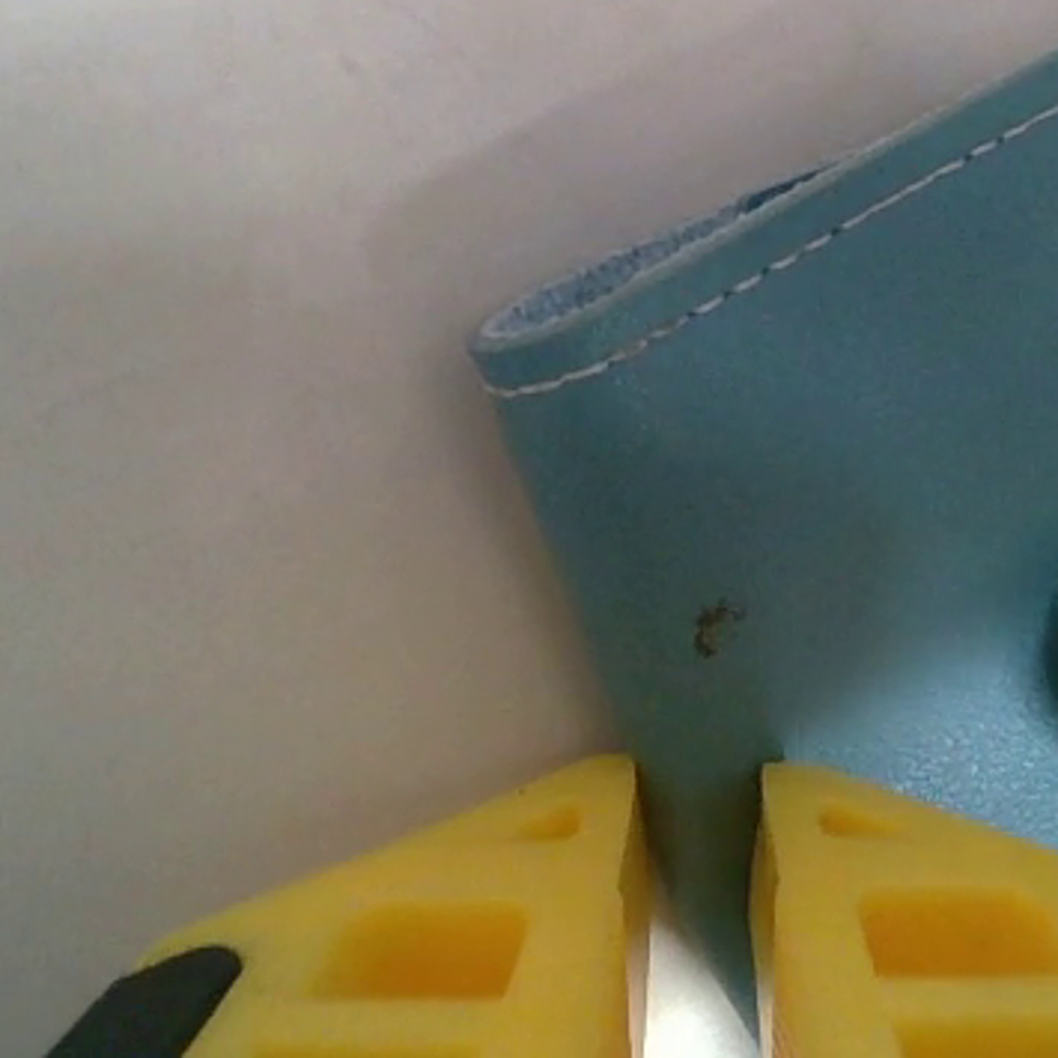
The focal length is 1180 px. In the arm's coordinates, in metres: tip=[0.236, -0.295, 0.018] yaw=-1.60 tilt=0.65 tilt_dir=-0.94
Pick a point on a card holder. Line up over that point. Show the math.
Card holder: pixel (982, 534)
Spot straight below the gripper: (700, 818)
Gap right in the picture ≈ 0.016 m
Gap up in the picture ≈ 0.023 m
Picture right, in the arm's axes = (cos(yaw), sin(yaw)) = (cos(-1.60), sin(-1.60)) = (-0.029, -1.000)
Picture up, in the arm's axes = (-sin(yaw), cos(yaw)) = (1.000, -0.029)
Move = gap right × picture right + gap up × picture up = 0.016 × (-0.029, -1.000) + 0.023 × (1.000, -0.029) = (0.023, -0.017) m
Target = tip + move = (0.236, -0.295) + (0.023, -0.017) = (0.259, -0.312) m
Distance to move = √(0.023² + (-0.017)²) = 0.029 m
Lined up already (within 0.02 m)? 0.029 ≥ 0.02, so no
